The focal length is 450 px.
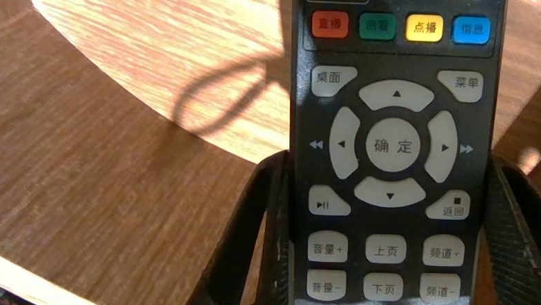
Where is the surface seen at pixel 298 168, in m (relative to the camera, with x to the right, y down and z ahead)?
(0.007, 0.004, 0.104)

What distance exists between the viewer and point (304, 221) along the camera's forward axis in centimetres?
10.5

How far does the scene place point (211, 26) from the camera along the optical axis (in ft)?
0.66

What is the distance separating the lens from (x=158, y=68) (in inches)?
9.06

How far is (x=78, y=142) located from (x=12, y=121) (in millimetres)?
26

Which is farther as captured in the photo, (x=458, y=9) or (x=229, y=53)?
(x=229, y=53)

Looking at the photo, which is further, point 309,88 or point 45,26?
point 45,26

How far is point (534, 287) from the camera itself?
0.232ft

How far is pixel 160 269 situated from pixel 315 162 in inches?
4.82

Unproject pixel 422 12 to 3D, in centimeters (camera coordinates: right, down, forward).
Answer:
(3.3, -3.0, 9.4)

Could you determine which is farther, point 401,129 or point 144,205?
point 144,205

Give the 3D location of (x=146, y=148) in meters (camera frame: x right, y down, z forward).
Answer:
(-0.061, -0.002, 0.235)

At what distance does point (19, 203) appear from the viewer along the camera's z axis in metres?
0.20

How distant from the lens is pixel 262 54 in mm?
202

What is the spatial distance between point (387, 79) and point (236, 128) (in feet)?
0.48

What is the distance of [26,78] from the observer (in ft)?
0.72

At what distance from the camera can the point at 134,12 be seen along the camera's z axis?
213mm

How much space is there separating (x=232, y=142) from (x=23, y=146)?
0.09 m

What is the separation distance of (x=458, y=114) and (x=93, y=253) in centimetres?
16.0

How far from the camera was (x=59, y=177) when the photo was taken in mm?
208
